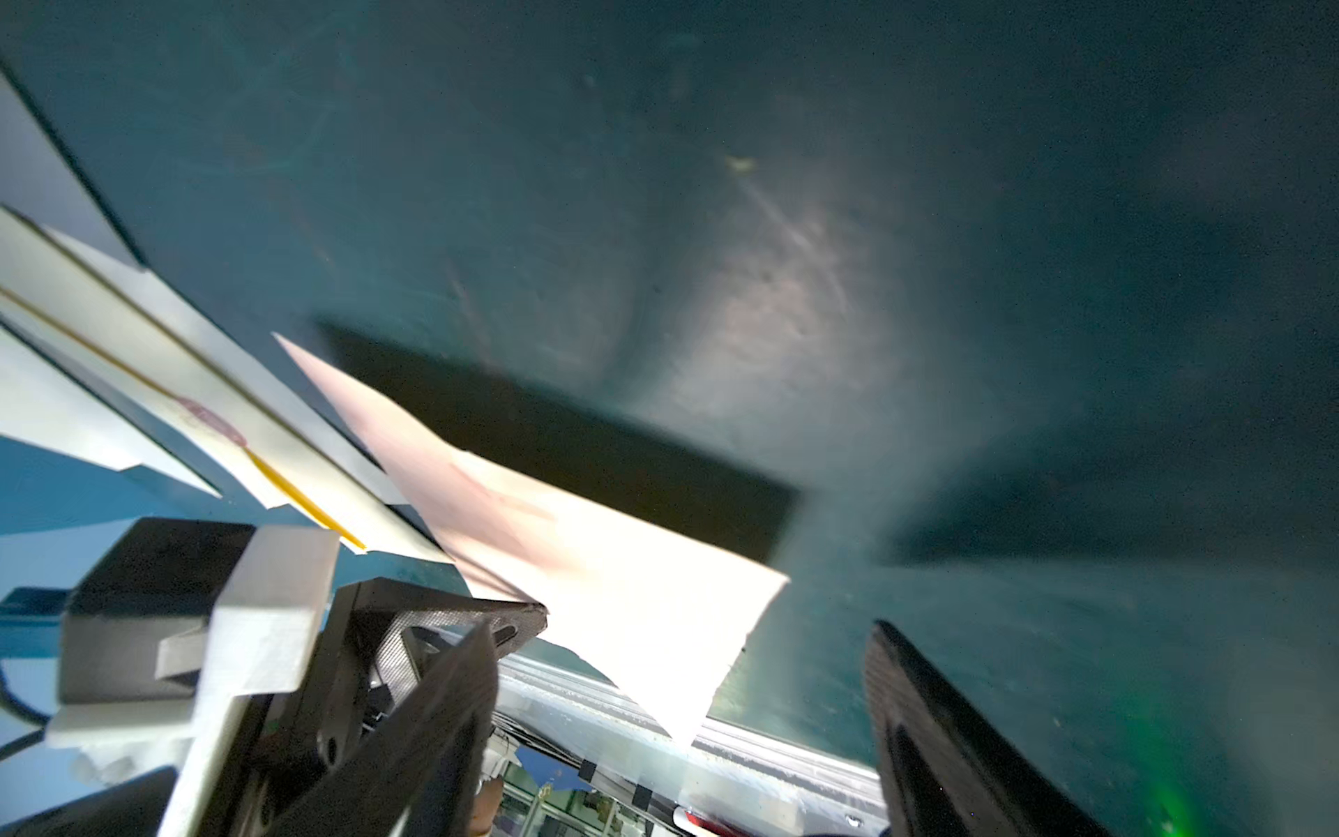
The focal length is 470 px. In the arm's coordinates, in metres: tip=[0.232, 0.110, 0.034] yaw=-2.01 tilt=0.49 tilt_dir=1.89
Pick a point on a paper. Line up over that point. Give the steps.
Paper: pixel (657, 602)
Going straight down, the gripper lands at: (718, 524)
Error right in the image ≈ -0.017 m
Error up in the image ≈ -0.061 m
Image right, in the arm's axes = (cos(yaw), sin(yaw)) = (cos(-2.01), sin(-2.01)) = (-0.425, -0.905)
Image up, in the arm's axes = (-sin(yaw), cos(yaw)) = (0.905, -0.425)
Move = error right × image right + error up × image up = -0.017 × (-0.425, -0.905) + (-0.061) × (0.905, -0.425) = (-0.048, 0.041) m
Target = tip + move = (0.232, 0.110) + (-0.048, 0.041) = (0.184, 0.151) m
Length of the move = √((-0.048)² + 0.041²) = 0.063 m
Lined up before the move (within 0.02 m)? 0.063 ≥ 0.02, so no
